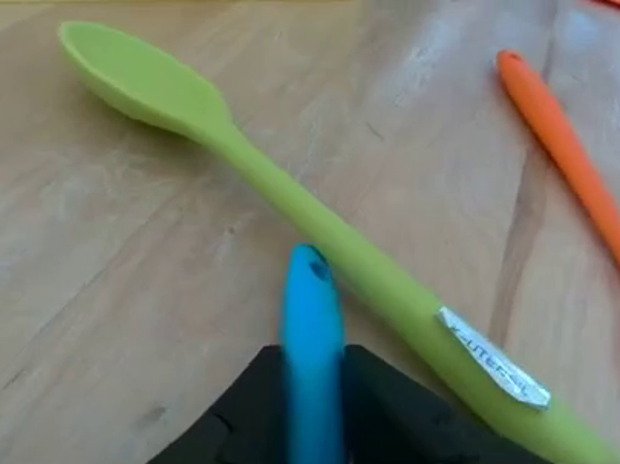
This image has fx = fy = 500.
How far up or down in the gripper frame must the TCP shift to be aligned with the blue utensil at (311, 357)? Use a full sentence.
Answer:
In the tool frame, the up-or-down offset from the tool line to the blue utensil at (311, 357) is 0.7cm up.
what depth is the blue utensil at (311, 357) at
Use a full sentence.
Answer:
In this image, the depth of the blue utensil at (311, 357) is roughly 9.8cm.
